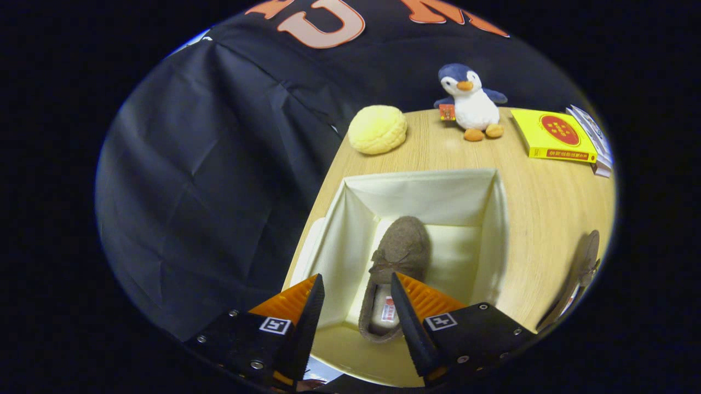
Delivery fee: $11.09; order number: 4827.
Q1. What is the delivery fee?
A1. The delivery fee is $11.09.

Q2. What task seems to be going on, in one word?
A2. Sorting

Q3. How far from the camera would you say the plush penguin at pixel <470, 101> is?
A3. Approximately 28.5 centimeters

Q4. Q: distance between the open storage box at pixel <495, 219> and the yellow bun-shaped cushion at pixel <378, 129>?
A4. Approximately 36.6 centimeters

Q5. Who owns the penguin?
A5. Can't tell from the photo.

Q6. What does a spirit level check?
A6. It checks whether a surface is level or plumb.

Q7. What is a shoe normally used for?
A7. It is worn to protect and cover the foot.

